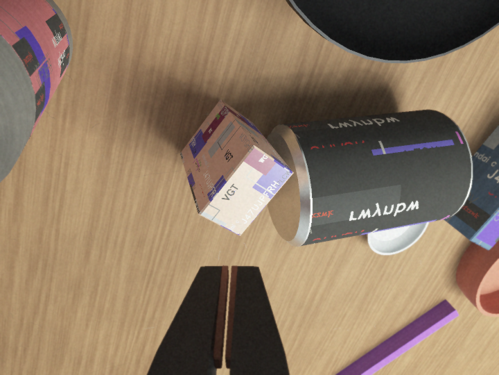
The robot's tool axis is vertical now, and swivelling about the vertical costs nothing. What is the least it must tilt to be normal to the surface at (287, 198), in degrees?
90°
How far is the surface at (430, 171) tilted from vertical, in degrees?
65°
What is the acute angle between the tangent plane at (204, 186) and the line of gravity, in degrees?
0°
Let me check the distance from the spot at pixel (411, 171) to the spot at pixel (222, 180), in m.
0.11 meters
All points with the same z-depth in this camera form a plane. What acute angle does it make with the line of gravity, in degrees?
56°
